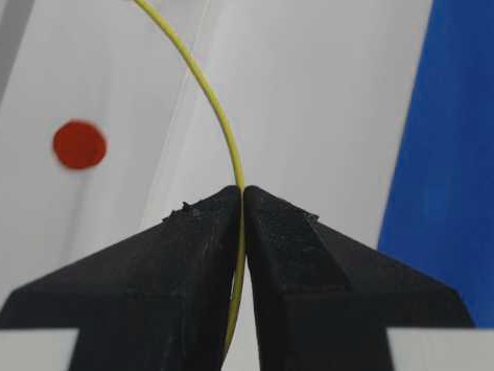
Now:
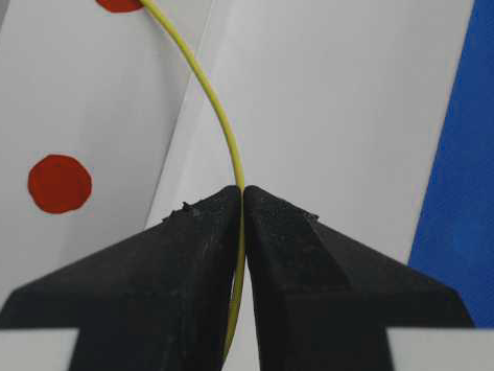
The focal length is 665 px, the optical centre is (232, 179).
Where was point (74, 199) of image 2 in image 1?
[92, 156]
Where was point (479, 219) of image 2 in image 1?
[445, 183]
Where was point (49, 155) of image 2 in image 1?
[71, 120]
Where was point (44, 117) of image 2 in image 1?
[66, 88]
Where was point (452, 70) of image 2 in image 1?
[418, 52]
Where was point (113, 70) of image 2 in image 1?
[124, 48]
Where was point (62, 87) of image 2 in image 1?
[81, 62]
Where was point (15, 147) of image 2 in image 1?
[41, 114]
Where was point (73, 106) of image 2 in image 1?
[91, 78]
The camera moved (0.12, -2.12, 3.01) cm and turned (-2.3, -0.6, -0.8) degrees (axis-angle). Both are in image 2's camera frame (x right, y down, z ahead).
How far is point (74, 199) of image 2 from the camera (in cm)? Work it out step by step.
Same point in image 1: (92, 156)
Lens distortion: small
Without the rotation = (92, 156) rotated by (2.3, 0.6, 0.8) degrees = (99, 127)
Parallax in y = 127 - 199 = -72 px
Pixels from centre = 127 - 179 = -52 px
Depth = (focal length * move down - pixels from centre * move ahead) / parallax = (665 * (-2.12) - (-52) * 3.01) / (-72) = (-1409.8 - (-156.52)) / (-72) = -1253.28 / (-72) = 17.4 cm
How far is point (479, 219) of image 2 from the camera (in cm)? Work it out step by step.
Same point in image 1: (445, 183)
Lens distortion: small
Without the rotation = (445, 183) rotated by (2.3, 0.6, 0.8) degrees = (453, 159)
Parallax in y = 159 - 219 = -60 px
Pixels from centre = 159 - 179 = -20 px
Depth = (focal length * move down - pixels from centre * move ahead) / parallax = (665 * (-2.12) - (-20) * 3.01) / (-60) = (-1409.8 - (-60.2)) / (-60) = -1349.6 / (-60) = 22.5 cm
